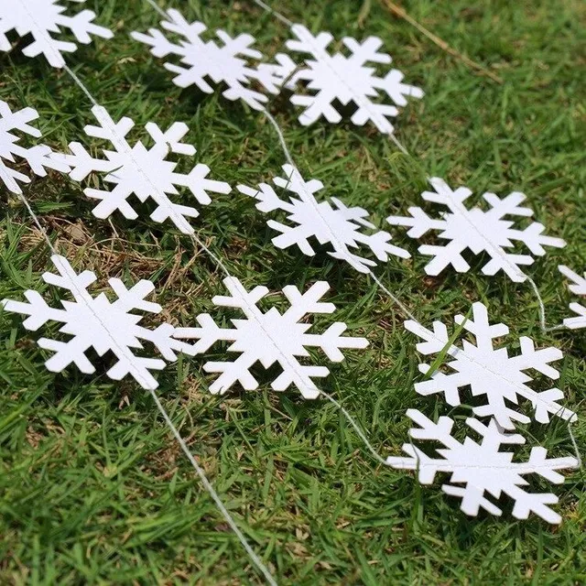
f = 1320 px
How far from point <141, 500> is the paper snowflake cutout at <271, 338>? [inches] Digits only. 3.3
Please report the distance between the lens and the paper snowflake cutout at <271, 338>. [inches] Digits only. 20.3
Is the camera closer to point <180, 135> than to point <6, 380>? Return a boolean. False
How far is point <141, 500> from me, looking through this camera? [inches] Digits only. 18.8
